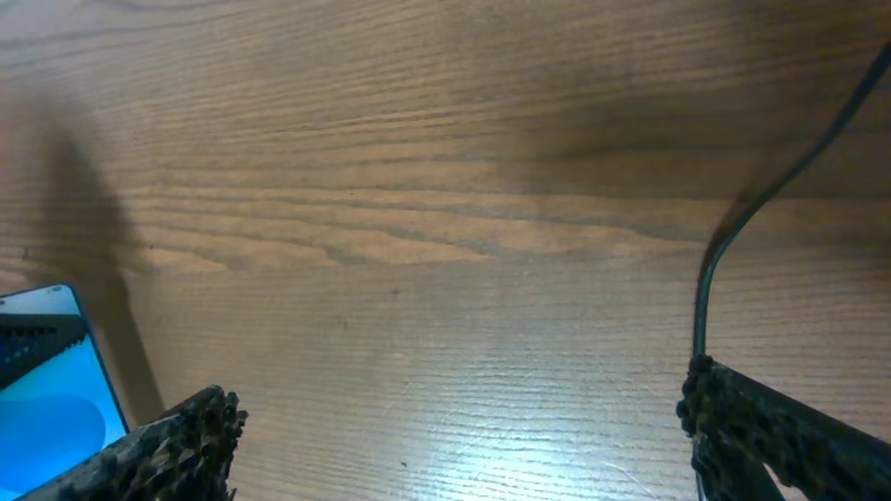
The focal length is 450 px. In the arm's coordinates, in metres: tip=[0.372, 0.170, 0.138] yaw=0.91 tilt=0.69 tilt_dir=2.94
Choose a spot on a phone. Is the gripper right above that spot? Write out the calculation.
Phone: at (63, 422)
Going straight down, the gripper lands at: (539, 364)
Error right in the picture ≈ -0.282 m
Error up in the picture ≈ -0.040 m
Picture right, in the arm's axes = (cos(yaw), sin(yaw)) = (cos(0.91), sin(0.91)) = (0.614, 0.790)
Picture up, in the arm's axes = (-sin(yaw), cos(yaw)) = (-0.790, 0.614)
Move = error right × picture right + error up × picture up = -0.282 × (0.614, 0.790) + (-0.040) × (-0.790, 0.614) = (-0.142, -0.247) m
Goal = tip + move = (0.372, 0.170) + (-0.142, -0.247) = (0.230, -0.077) m
Distance to move = √((-0.142)² + (-0.247)²) = 0.285 m
Lined up (within 0.02 m)? 0.285 ≥ 0.02, so no
